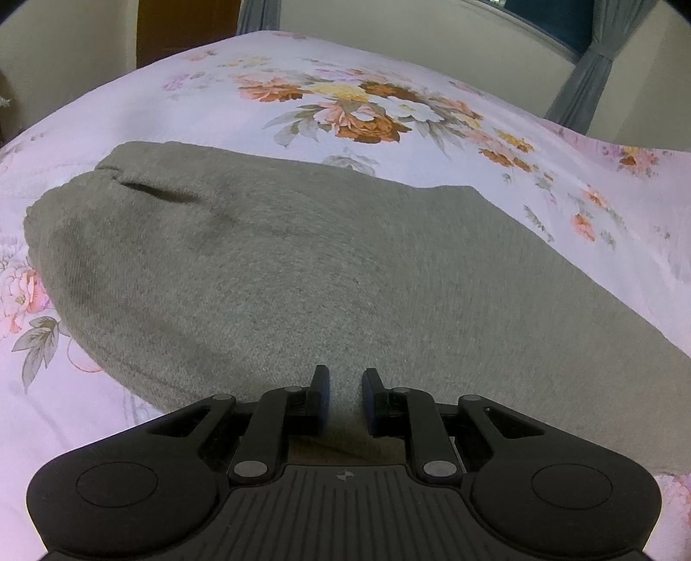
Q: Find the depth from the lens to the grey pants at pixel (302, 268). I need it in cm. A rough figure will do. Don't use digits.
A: Nineteen centimetres
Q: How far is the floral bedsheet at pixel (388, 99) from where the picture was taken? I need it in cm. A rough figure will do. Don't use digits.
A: Forty-nine centimetres
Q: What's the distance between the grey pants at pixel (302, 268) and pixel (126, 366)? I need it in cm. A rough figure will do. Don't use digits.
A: Eleven centimetres
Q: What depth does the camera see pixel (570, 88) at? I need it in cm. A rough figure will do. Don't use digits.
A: One hundred twenty-two centimetres
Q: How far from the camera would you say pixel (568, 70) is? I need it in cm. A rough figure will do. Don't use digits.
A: One hundred eighteen centimetres
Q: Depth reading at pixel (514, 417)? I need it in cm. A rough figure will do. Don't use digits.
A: Eight centimetres
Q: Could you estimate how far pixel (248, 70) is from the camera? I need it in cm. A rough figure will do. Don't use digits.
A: Forty-seven centimetres
